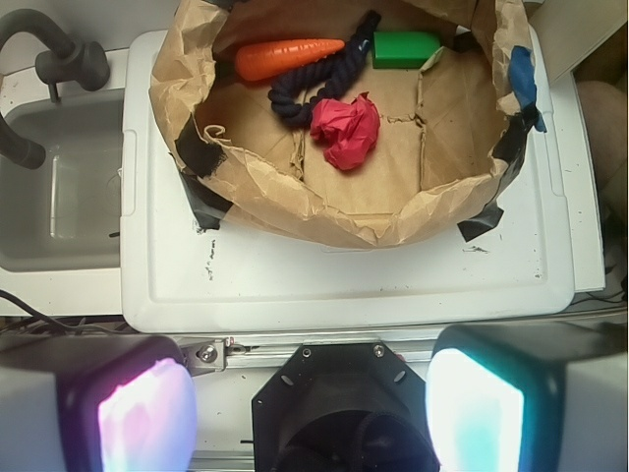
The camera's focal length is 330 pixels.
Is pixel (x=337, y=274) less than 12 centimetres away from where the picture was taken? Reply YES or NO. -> NO.
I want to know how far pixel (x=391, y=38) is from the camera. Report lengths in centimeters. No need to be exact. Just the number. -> 28
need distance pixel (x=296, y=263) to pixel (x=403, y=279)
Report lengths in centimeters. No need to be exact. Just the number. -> 9
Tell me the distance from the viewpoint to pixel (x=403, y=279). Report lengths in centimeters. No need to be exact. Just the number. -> 28
